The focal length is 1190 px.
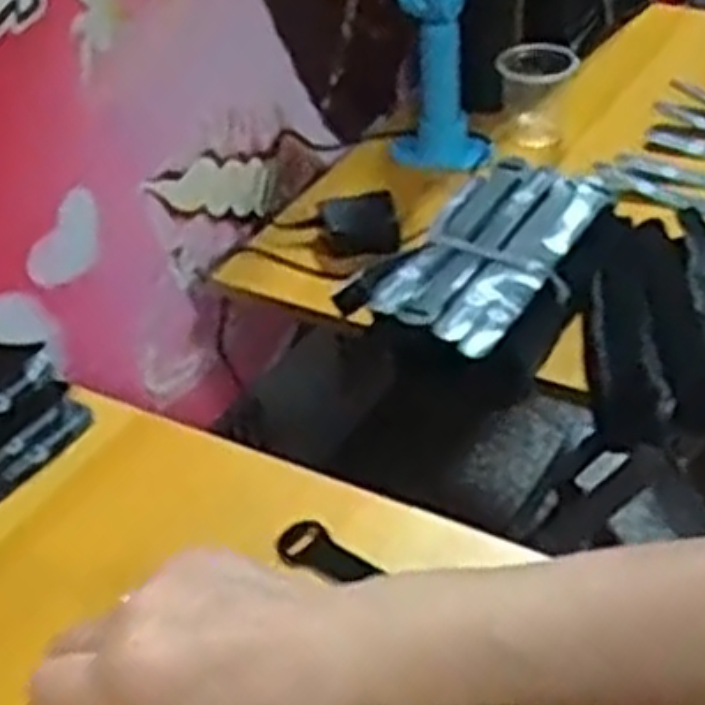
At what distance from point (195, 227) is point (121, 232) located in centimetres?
7.9

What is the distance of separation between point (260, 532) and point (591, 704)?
265 mm

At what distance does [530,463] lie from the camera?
2.591 feet

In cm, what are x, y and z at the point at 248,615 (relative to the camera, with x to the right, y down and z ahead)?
(-3.5, 8.9, 40.0)

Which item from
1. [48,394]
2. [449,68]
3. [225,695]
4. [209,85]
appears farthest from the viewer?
[449,68]

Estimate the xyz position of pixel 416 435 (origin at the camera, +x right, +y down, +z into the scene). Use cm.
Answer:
(5.5, 7.2, 103.5)

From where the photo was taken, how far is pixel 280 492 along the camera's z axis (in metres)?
0.633

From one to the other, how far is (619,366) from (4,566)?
14.72 inches

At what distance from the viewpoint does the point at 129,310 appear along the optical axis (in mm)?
859

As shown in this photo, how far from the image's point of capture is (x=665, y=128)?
1006mm

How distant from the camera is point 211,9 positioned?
2.676 ft

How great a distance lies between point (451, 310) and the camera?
749 millimetres

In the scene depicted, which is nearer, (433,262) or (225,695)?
(225,695)

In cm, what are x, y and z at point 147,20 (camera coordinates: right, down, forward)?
(-13.1, -21.2, 76.8)

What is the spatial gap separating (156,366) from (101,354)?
0.251ft

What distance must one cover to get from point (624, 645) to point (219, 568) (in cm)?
14.7

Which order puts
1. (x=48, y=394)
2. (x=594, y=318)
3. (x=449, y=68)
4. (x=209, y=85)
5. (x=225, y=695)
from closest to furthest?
1. (x=225, y=695)
2. (x=48, y=394)
3. (x=594, y=318)
4. (x=209, y=85)
5. (x=449, y=68)

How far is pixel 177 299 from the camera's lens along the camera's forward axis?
0.901 m

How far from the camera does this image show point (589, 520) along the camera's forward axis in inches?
30.72

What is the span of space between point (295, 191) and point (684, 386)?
42.2 centimetres

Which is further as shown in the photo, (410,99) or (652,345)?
(410,99)

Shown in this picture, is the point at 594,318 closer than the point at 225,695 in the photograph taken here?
No

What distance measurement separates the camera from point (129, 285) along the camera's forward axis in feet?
2.786
